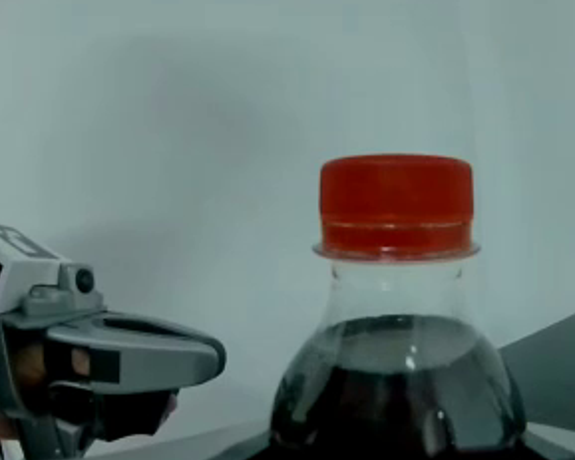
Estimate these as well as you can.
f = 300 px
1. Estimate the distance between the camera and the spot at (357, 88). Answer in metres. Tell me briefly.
It's 0.573 meters away.
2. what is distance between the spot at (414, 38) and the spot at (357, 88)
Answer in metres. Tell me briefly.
Roughly 0.218 meters in a straight line.
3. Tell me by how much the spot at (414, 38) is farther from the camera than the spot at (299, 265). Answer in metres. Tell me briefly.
Around 0.085 meters, I think.
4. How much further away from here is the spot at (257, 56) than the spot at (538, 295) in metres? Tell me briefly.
The spot at (257, 56) is 0.153 meters farther back.
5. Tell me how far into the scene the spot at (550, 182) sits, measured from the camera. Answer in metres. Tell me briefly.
0.371 meters, roughly.
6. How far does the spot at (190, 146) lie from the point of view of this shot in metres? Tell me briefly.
Depth: 0.511 meters.
